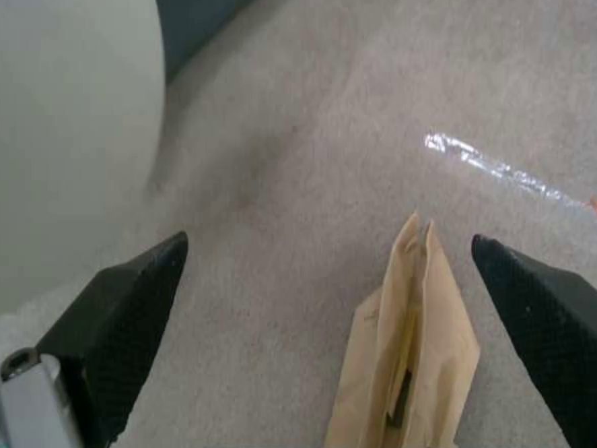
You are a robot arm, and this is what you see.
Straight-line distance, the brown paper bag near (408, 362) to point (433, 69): 30.2 cm.
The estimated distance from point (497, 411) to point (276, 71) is 42.8 cm.
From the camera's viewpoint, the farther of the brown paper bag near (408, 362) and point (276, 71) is point (276, 71).
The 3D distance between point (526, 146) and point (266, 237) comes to 28.7 cm.
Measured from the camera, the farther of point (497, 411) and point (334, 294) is point (334, 294).
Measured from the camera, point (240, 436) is 27.6 cm away.
